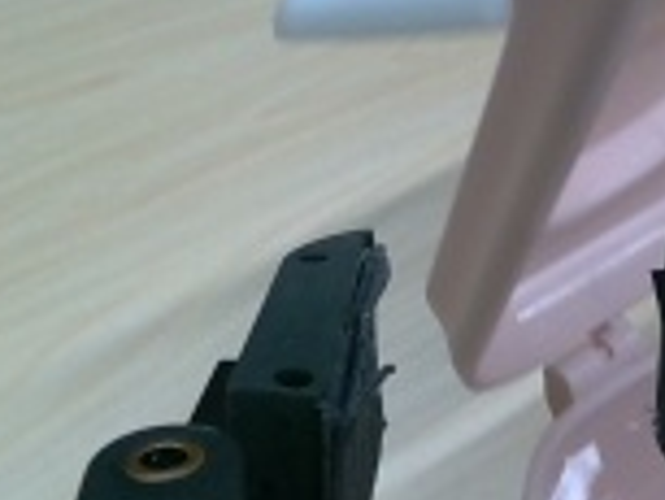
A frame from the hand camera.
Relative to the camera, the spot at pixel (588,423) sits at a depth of 7.1 in.
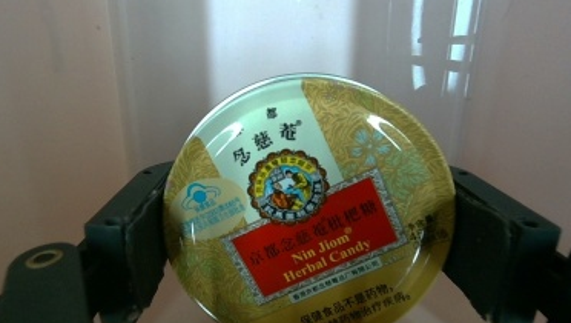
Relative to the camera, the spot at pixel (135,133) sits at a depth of 5.4 in.
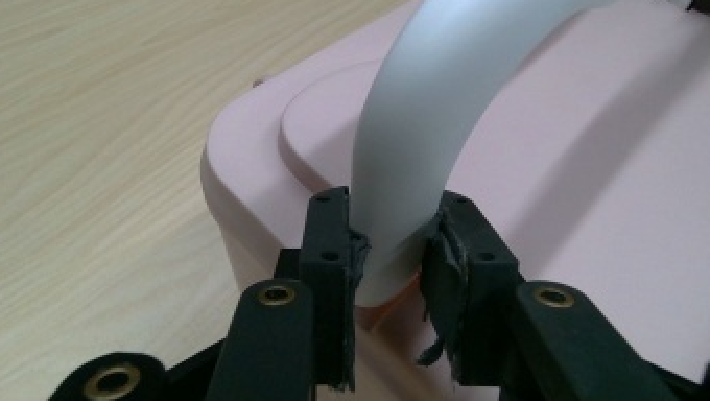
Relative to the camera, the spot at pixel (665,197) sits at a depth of 5.2 in.
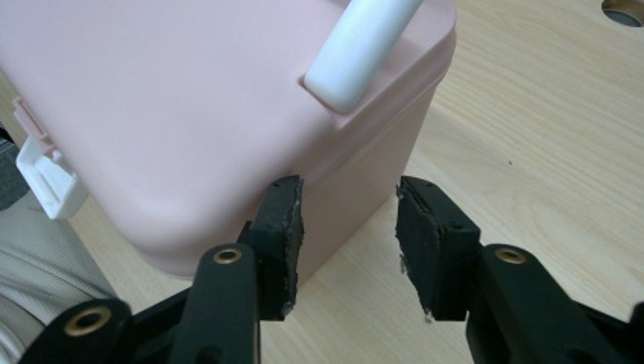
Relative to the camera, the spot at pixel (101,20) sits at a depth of 4.5 in.
